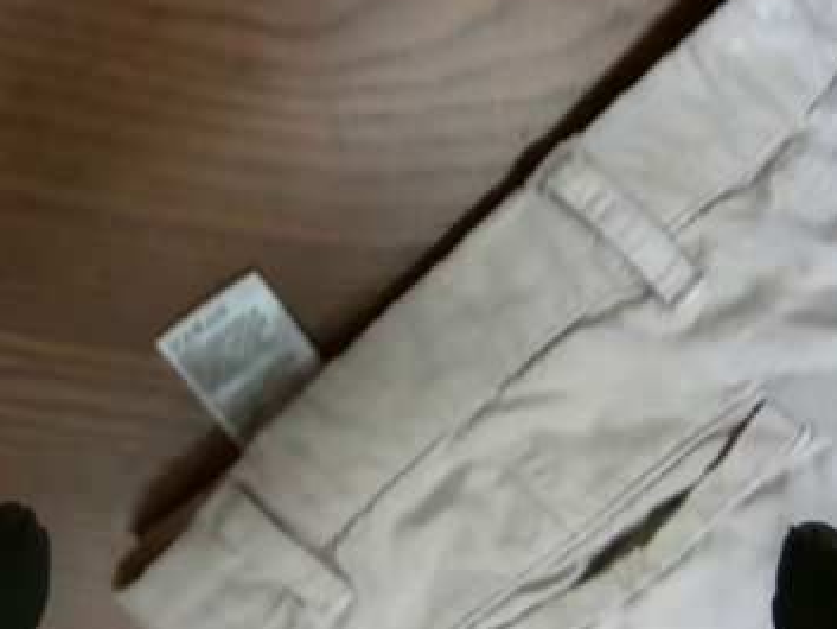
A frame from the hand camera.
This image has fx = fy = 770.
Operator: Could you estimate how far the white label located at (238,347) is from the fingertips of the gripper?
Robot: about 14.4 cm
